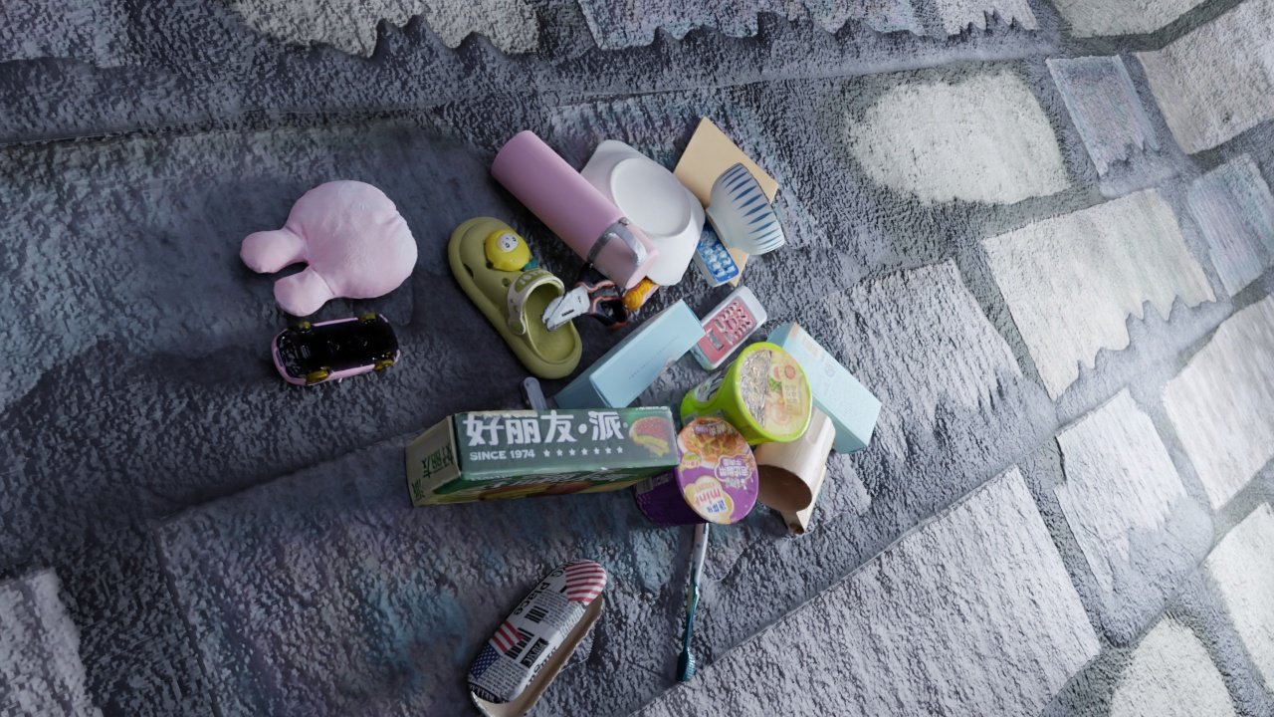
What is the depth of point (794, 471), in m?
1.041
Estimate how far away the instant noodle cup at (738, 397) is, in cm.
102.4
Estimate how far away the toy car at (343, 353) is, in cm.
82.7
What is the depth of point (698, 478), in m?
0.917
